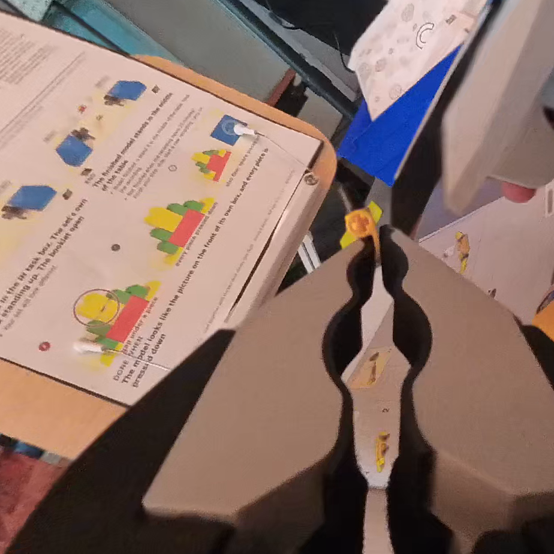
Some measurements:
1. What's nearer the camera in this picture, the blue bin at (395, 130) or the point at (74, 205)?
point at (74, 205)
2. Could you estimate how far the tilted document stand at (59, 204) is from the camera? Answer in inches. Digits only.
16.8
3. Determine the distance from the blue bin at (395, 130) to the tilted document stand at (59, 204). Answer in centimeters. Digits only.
32.2
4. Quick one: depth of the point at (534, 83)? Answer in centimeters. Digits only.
10.9
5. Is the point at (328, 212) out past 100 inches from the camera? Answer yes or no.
no
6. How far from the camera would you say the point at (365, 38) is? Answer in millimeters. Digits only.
604
